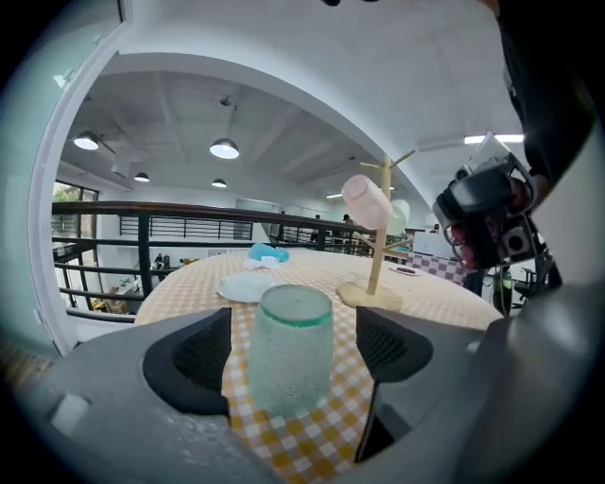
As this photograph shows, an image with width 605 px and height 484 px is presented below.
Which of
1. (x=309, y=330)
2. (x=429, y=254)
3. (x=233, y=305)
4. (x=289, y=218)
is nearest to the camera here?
(x=309, y=330)

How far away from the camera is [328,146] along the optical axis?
3.98m

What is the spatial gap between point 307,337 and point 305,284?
0.30m

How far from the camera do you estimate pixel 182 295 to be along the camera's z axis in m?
0.23

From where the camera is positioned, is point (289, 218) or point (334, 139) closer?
point (289, 218)

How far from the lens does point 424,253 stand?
4.460 feet

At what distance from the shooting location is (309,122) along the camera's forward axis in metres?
3.05

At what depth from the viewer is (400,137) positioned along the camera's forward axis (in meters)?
2.23

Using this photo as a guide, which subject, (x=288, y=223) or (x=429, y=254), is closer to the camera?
(x=288, y=223)

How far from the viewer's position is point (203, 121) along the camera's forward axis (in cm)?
270.9

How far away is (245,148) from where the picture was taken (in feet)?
14.48

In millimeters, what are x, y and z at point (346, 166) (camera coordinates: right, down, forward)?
(1896, -2890, 5184)

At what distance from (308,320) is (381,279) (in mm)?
478

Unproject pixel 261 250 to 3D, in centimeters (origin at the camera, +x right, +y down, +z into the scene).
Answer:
(-15.2, 4.8, 56.7)

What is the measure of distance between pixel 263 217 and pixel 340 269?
658 millimetres

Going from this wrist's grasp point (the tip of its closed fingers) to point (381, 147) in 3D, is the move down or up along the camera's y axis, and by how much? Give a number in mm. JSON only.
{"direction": "up", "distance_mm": 1368}

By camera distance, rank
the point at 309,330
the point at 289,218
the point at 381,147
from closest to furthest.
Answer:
the point at 309,330
the point at 289,218
the point at 381,147

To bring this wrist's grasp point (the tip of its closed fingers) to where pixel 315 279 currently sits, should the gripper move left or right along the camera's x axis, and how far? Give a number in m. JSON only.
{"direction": "right", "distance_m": 0.041}

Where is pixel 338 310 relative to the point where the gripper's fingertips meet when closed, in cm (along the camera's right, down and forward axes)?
(6.9, 8.4, 14.3)

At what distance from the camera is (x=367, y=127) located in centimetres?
148.9

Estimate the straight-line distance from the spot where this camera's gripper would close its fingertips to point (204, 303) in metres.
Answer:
0.22

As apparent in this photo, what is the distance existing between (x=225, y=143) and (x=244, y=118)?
177.4cm

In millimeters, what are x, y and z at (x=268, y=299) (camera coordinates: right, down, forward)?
(-22, 44, 100)

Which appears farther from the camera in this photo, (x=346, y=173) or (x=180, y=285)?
(x=346, y=173)

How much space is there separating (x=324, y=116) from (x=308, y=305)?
1854 millimetres

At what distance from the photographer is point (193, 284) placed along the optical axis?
280 millimetres

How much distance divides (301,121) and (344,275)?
406.0 cm
